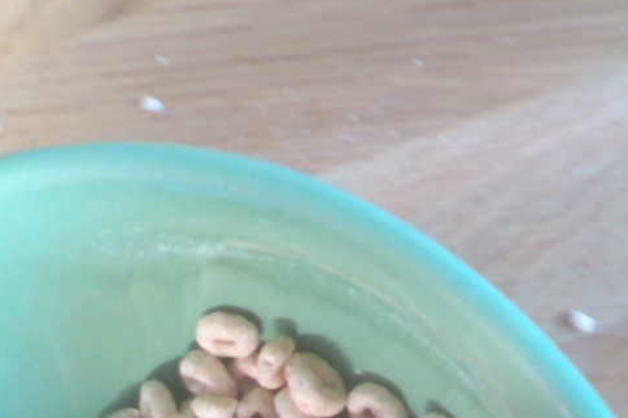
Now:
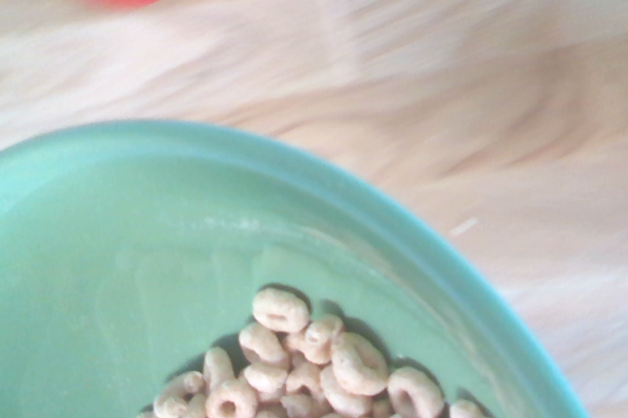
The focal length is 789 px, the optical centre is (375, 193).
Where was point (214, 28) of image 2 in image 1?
out of view
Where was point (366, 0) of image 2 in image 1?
out of view
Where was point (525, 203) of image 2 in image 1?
[279, 22]
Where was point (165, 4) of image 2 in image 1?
out of view
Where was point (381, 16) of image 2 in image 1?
out of view
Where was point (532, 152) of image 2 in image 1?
out of view
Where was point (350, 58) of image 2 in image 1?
out of view
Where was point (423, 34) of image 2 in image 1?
out of view
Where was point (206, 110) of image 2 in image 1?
out of view
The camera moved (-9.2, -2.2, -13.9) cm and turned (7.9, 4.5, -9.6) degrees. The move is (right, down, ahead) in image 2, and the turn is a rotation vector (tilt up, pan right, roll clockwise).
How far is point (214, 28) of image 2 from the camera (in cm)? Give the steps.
In image 1: out of view, so can't triangulate
Depth by eye ≈ 34.3 cm
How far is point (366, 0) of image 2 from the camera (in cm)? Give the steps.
In image 1: out of view, so can't triangulate
Depth by eye ≈ 33.9 cm
